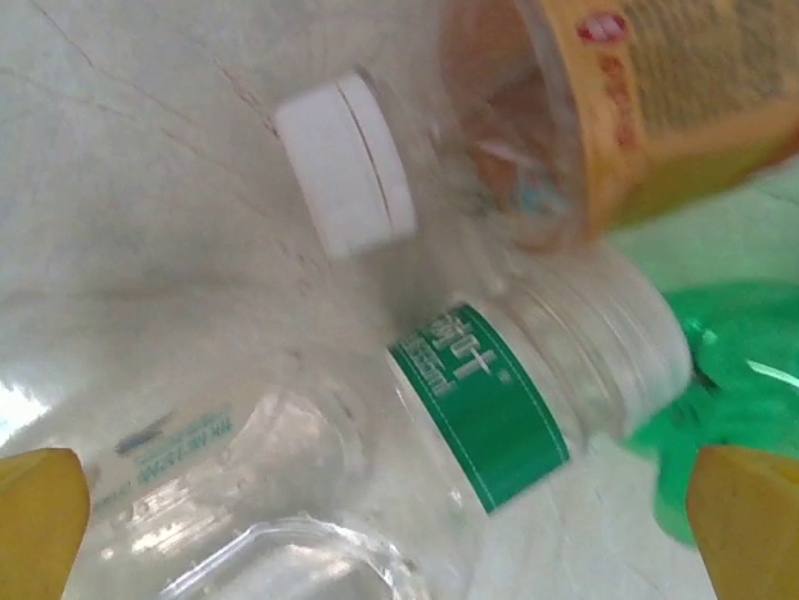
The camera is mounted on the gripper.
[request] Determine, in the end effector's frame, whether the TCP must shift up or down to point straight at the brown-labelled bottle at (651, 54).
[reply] For pointing at the brown-labelled bottle at (651, 54), the required vertical shift in the gripper's own frame is up.
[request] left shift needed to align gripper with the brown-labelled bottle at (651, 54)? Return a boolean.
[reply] False
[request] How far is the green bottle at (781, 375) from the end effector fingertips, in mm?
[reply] The distance separating the green bottle at (781, 375) from the fingertips is 84 mm.
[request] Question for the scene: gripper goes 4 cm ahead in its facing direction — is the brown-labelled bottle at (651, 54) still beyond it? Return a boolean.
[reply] False
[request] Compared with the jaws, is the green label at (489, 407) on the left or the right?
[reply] To bring the tool in line with the green label at (489, 407), nudge it right.
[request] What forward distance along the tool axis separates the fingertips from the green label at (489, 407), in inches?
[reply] The forward distance from the fingertips along the gripper's pointing direction to the green label at (489, 407) is 0.6 in.
